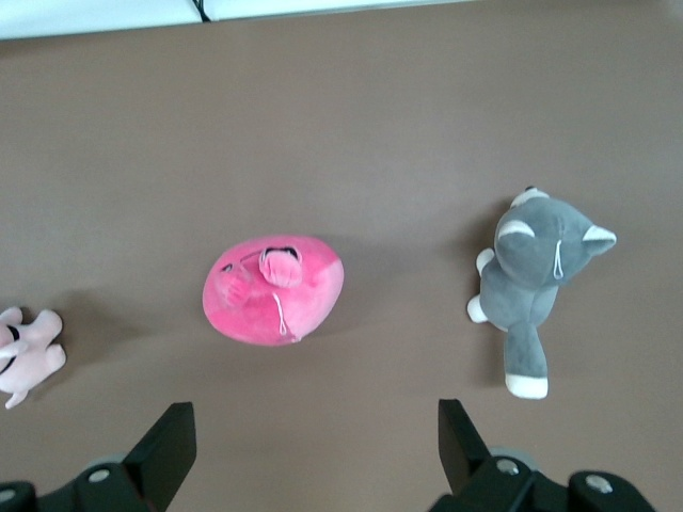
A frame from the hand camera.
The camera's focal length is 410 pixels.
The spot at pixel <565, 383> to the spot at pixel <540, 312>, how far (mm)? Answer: approx. 177 mm
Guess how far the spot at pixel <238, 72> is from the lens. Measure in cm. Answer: approx. 62.2 cm
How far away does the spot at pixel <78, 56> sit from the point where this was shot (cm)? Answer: approx. 62.1 cm
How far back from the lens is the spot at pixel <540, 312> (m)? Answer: approx. 0.556 m
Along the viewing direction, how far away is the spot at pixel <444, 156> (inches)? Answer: approx. 24.8 in
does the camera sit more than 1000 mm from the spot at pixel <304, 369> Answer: no
